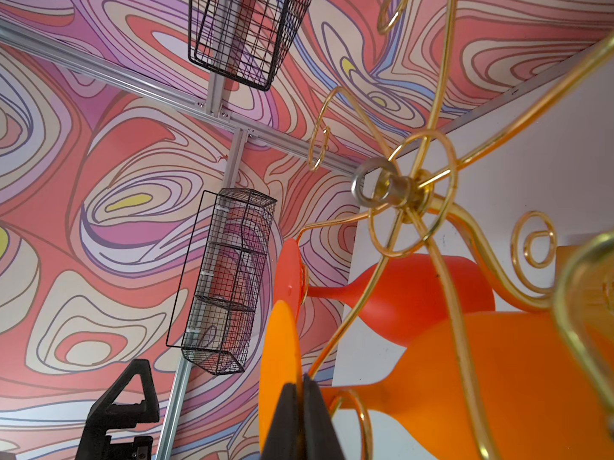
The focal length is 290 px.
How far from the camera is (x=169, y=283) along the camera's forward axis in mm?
681

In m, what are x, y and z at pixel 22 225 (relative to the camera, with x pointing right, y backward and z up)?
(-0.605, -0.590, 0.008)

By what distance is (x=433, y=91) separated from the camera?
0.55 meters

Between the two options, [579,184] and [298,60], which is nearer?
[579,184]

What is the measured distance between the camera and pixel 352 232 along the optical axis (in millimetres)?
884

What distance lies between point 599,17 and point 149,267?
863 millimetres

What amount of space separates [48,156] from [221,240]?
1.341 ft

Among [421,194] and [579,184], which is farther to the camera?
[579,184]

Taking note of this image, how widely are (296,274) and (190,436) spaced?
2.225 ft

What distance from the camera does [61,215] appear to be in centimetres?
61.6

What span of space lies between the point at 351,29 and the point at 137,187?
56.1cm

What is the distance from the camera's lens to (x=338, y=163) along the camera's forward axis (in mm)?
865

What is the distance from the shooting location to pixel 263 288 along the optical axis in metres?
0.75

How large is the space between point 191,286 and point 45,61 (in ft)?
1.90

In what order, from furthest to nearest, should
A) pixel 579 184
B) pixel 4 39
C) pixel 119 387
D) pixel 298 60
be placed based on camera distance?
pixel 4 39
pixel 298 60
pixel 579 184
pixel 119 387

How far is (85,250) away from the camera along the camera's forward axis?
62.6 centimetres

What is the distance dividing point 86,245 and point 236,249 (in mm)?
329

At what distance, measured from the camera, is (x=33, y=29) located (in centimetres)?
60.0

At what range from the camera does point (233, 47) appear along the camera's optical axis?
530 mm

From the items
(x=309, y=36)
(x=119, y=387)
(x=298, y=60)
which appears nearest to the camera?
(x=119, y=387)

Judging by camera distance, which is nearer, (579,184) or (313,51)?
(579,184)

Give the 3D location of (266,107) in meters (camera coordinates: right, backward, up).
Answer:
(-0.103, -0.714, 0.284)

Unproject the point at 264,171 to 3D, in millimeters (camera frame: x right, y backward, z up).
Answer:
(-121, -798, 153)
